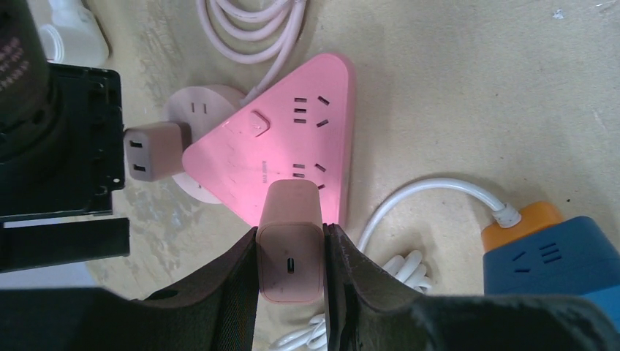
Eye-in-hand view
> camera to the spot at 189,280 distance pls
approx. 85 mm
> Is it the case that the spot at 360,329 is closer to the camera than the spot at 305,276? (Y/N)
Y
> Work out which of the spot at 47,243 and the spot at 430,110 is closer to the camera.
the spot at 47,243
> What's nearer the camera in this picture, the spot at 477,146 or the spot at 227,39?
the spot at 477,146
